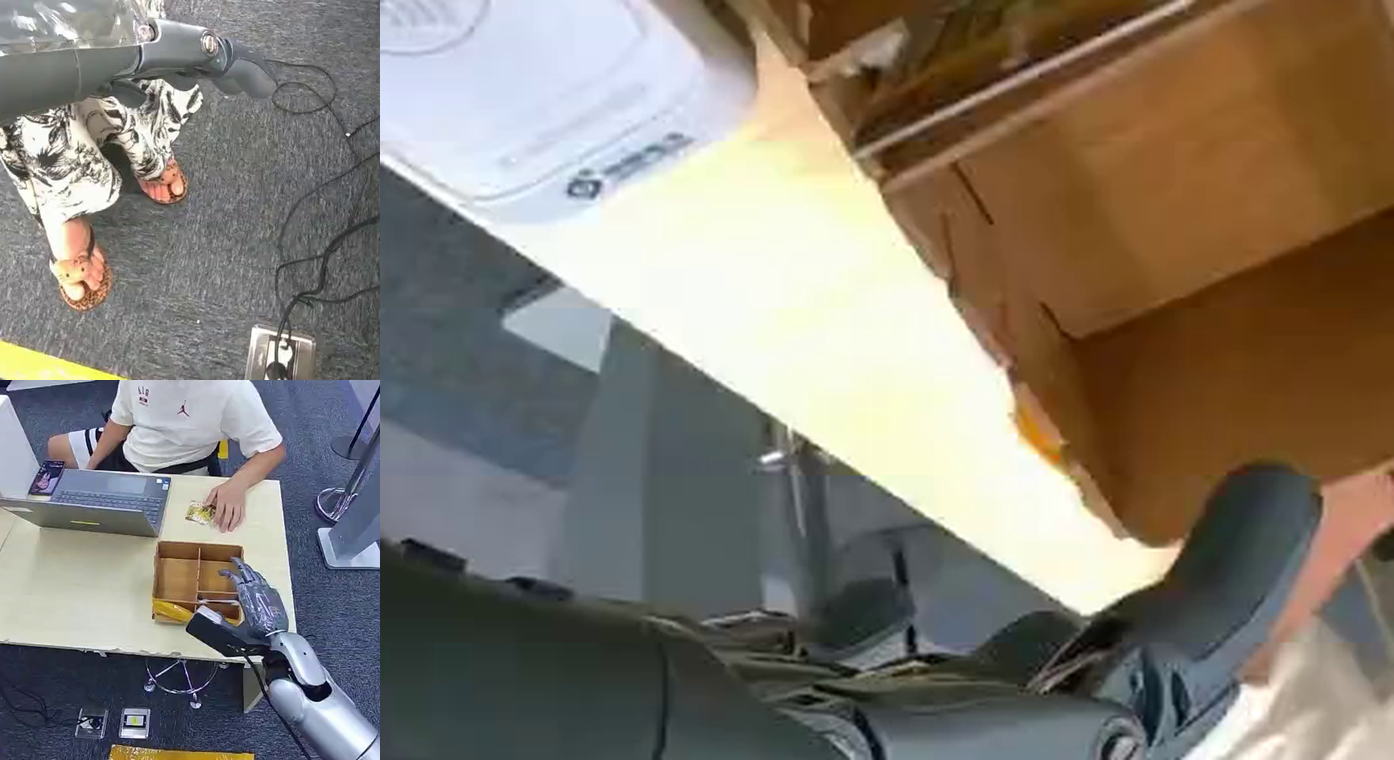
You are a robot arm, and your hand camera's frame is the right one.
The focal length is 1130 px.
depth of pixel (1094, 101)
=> ~24.2 centimeters
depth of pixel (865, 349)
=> ~41.2 centimeters
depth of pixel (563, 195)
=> ~29.1 centimeters
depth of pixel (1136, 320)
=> ~27.8 centimeters
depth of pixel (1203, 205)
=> ~25.7 centimeters
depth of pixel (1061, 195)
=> ~25.7 centimeters
